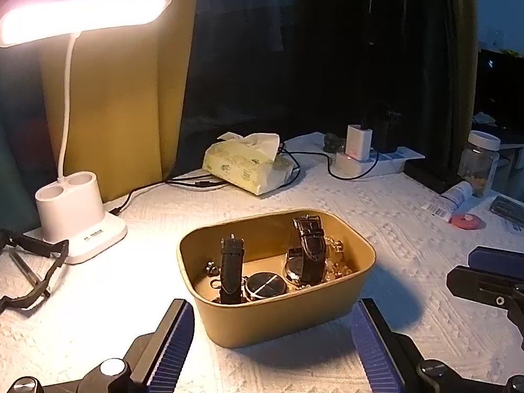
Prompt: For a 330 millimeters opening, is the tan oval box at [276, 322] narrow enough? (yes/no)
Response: yes

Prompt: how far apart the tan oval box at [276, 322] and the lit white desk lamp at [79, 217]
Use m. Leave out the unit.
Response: 0.280

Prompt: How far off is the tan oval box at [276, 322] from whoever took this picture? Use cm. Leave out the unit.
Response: 24.0

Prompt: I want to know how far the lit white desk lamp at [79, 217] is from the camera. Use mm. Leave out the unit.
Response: 351

